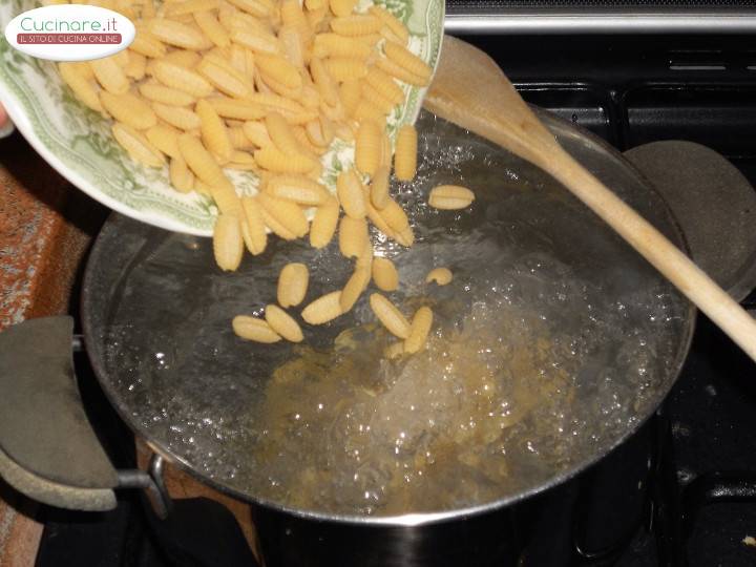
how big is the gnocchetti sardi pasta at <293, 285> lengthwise 1.9 cm
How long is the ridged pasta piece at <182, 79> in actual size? 2.5 cm
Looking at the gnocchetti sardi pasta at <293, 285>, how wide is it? 1.2 cm
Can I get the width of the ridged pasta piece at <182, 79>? 0.8 cm
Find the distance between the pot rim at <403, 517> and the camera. 43.0 cm
